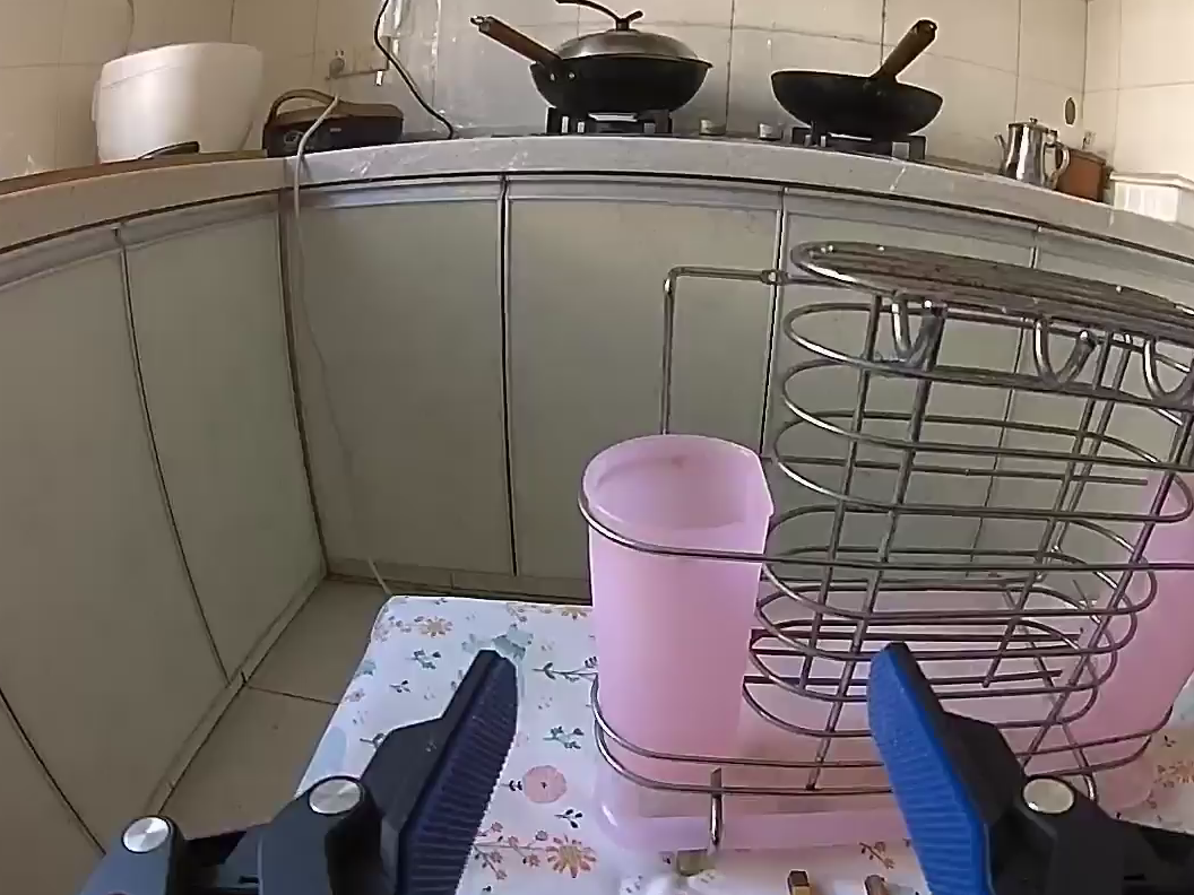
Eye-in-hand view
Could you estimate how far the pink cup at pixel (x=674, y=619) is from the camera?
Answer:
Its depth is about 214 millimetres.
Looking at the picture, what's the actual width of the pink cup at pixel (x=674, y=619)?
Answer:
Best guess: 53 millimetres.
I need the length of the pink cup at pixel (x=674, y=619).
Answer:
About 119 millimetres, I think.
